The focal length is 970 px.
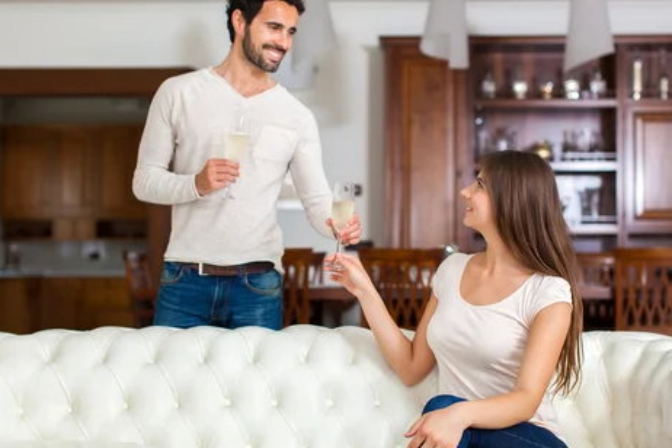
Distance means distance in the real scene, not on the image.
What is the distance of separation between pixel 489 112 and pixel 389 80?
781 mm

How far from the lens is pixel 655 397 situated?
215cm

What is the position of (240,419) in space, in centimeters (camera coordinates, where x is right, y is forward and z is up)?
(-23, 241, -48)

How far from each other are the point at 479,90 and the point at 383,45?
2.39 ft

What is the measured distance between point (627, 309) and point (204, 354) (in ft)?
7.76

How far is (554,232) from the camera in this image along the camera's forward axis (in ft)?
6.94

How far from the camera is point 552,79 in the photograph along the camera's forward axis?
6.49 metres

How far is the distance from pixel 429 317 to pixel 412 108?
4014 millimetres

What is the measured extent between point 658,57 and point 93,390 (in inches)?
200

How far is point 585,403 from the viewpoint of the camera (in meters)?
2.38

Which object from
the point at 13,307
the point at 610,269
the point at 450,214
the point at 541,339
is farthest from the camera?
the point at 13,307

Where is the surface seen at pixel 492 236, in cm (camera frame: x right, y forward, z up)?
(35, 217, -3)

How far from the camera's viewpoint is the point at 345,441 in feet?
7.86

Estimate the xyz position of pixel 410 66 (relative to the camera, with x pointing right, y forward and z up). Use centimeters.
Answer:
(47, 617, 100)

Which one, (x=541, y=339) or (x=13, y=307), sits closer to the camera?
(x=541, y=339)

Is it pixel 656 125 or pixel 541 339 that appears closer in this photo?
pixel 541 339

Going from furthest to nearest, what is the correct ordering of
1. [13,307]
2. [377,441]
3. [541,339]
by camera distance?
[13,307], [377,441], [541,339]

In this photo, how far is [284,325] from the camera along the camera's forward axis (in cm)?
448

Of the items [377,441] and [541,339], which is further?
[377,441]

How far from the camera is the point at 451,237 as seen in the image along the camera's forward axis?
6107mm

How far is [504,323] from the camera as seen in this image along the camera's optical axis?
6.83 feet

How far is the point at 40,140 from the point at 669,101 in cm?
530

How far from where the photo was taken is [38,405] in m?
2.42
